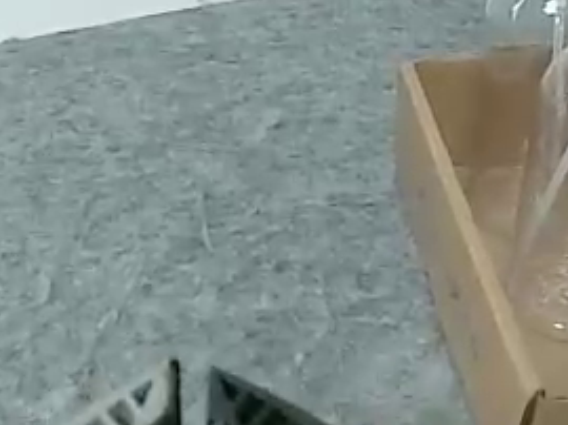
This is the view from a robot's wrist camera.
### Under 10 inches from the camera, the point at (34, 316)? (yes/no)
no

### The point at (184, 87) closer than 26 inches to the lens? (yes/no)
yes

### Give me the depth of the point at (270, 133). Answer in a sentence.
That's 17 inches.

